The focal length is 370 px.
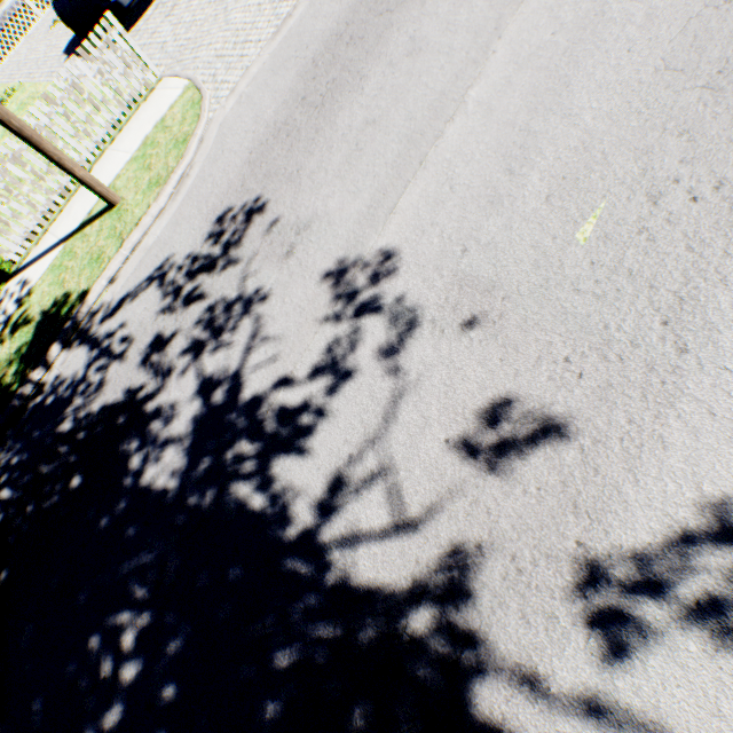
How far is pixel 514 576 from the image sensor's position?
256 centimetres

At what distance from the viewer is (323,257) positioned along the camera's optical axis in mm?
4391

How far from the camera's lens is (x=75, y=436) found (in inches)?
198

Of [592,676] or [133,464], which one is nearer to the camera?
[592,676]

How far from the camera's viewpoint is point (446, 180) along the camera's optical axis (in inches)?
160

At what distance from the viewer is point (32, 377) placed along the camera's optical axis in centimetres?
583

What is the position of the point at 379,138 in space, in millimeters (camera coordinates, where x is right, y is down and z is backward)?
(171, -2961, -4750)

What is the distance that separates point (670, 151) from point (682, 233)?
86cm

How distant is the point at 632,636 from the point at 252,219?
5.78 m

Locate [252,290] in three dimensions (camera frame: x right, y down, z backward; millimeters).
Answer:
(-1456, -973, -4684)

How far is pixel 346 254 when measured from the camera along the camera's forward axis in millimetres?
4258

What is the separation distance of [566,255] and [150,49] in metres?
12.2

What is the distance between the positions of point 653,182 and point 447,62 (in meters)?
3.18

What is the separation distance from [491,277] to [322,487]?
98.3 inches

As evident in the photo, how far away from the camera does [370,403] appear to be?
136 inches

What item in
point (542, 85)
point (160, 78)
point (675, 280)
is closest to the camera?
point (675, 280)

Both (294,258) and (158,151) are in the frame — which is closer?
(294,258)

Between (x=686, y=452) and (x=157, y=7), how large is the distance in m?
16.1

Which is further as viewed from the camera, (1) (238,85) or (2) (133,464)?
(1) (238,85)

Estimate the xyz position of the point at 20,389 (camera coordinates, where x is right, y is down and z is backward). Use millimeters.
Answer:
(-5520, 374, -5840)

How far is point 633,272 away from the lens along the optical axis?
2.97 meters

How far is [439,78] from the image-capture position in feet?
15.4

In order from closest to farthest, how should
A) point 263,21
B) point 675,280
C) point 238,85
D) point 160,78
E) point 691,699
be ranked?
point 691,699
point 675,280
point 238,85
point 263,21
point 160,78
